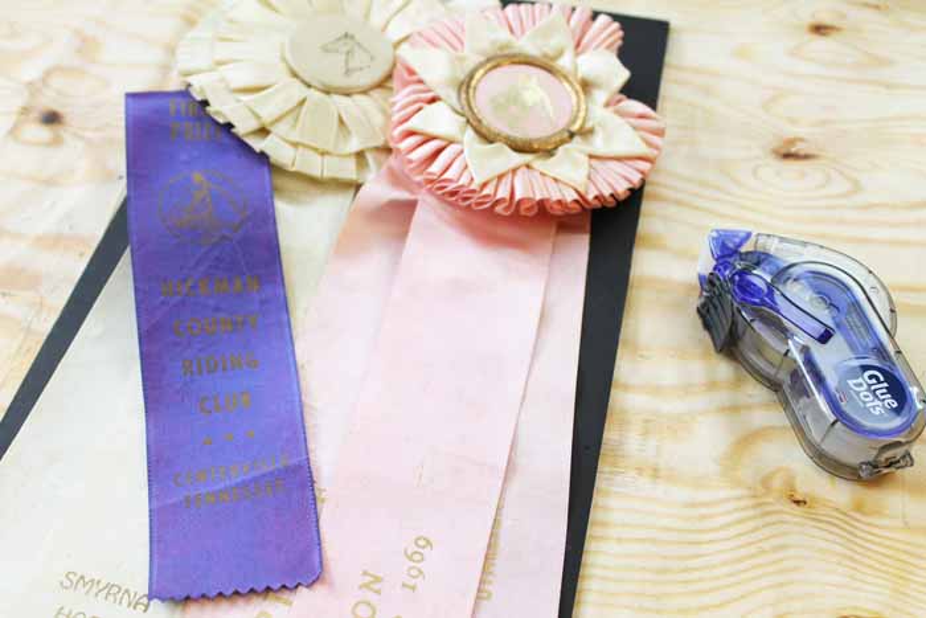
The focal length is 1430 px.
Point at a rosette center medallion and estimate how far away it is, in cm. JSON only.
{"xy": [523, 102], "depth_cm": 51.8}
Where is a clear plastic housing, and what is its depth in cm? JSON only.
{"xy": [820, 347], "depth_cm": 46.3}
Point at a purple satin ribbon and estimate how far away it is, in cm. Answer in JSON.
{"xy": [213, 361], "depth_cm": 48.1}
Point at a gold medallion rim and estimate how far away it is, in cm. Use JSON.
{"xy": [515, 139], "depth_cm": 50.8}
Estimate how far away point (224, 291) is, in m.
0.495
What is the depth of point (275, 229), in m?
0.512
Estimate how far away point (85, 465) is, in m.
0.461
